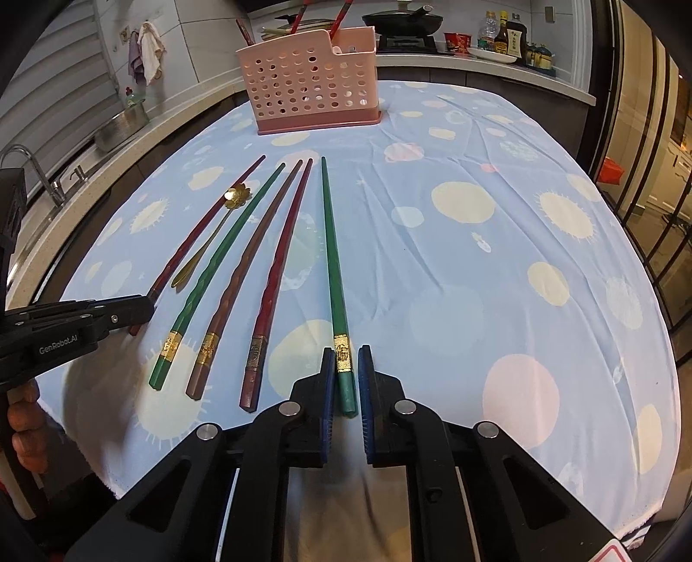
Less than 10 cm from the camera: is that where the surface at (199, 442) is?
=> Yes.
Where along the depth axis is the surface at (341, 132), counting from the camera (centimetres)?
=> 29.8 cm.
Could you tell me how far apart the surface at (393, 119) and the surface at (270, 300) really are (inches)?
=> 12.2 in.
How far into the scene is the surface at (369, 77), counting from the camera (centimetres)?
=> 25.9 cm.
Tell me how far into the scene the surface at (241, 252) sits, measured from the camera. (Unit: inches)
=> 7.2 in.
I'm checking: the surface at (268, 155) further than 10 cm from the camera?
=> Yes.
